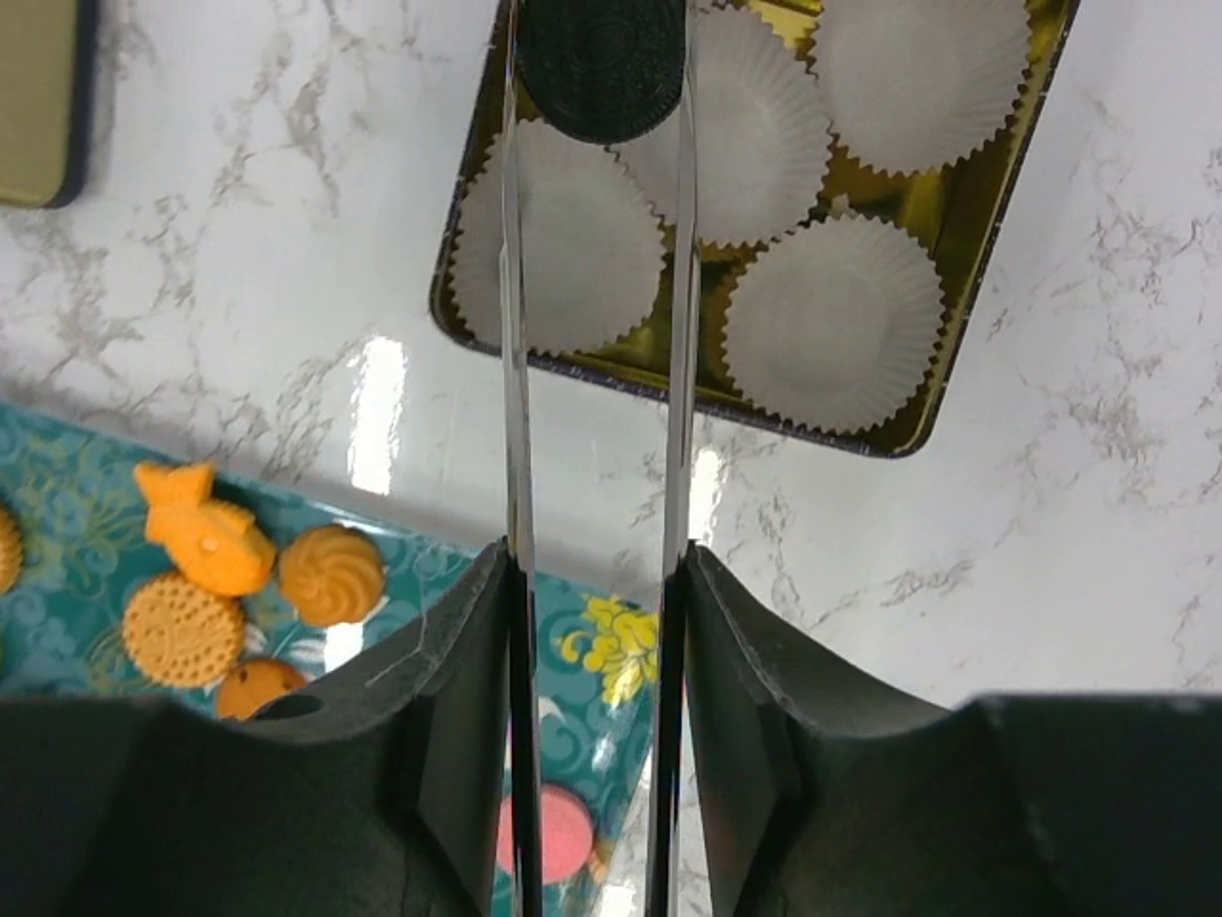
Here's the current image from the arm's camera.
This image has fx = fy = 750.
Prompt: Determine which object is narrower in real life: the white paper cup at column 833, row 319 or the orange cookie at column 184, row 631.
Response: The orange cookie

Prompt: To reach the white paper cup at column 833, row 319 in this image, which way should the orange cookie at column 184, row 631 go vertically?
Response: Up

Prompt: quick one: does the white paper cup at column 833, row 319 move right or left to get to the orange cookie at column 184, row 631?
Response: Left

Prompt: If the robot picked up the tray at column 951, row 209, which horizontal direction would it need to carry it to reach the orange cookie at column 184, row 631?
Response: Left

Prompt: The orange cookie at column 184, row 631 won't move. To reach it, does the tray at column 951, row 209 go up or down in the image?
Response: Down

